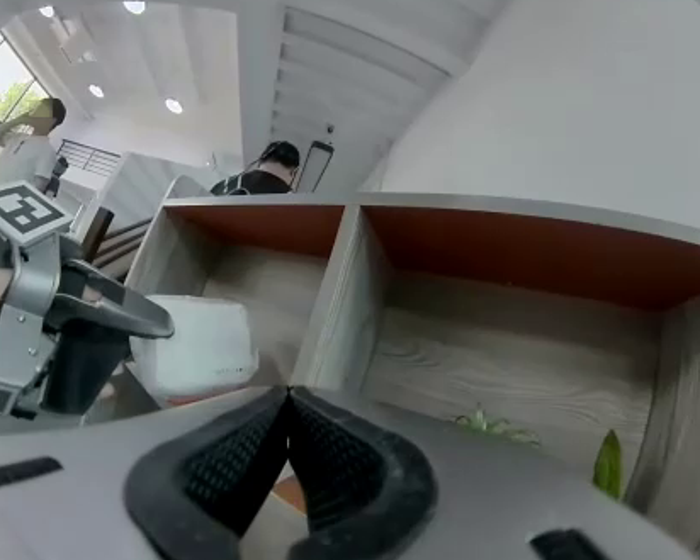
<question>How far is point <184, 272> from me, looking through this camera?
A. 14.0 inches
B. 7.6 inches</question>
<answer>A</answer>
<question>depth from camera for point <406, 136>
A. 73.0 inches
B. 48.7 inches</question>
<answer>A</answer>
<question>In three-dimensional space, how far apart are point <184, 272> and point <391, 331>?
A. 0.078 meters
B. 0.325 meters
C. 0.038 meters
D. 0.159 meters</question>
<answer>B</answer>
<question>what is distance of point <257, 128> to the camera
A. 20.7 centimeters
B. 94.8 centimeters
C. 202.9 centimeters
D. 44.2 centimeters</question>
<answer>C</answer>
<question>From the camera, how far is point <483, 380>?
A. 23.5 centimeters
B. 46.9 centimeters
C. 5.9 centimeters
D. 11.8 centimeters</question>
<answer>A</answer>
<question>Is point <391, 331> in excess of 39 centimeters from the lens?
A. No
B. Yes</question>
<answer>A</answer>
